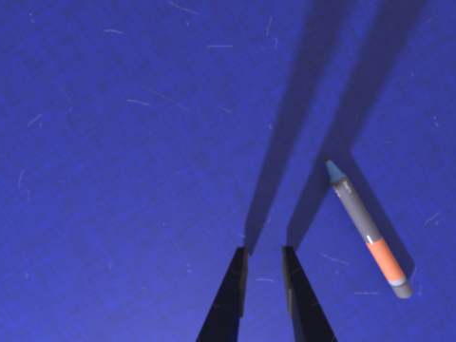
how much do we shift the wrist sideways to center the fingers on the pen at pixel (369, 231)
(Unit: centimetres)
Around 6.4 centimeters to the right.
find the forward offset of the point at (299, 30) from the fingertips along the tool axis
(Unit: centimetres)
Around 2.5 centimeters to go.
Is the point at (171, 227) less than 2.9 centimeters from where the fingers end?
no
Test item: indicate whether the point at (299, 30) is located left or right of the gripper.
right
How far to the left or right of where the gripper is pointing is the point at (66, 98)? (Unit: centimetres)
Approximately 12.8 centimeters to the left.
How far forward along the gripper's pointing direction does the point at (66, 98) sit relative to the gripper's fingertips? (Unit: centimetres)
Approximately 1.9 centimeters.
Please report the distance between the lens and the pen at pixel (369, 231). (Unit: centimetres)
14.2 centimeters, roughly.
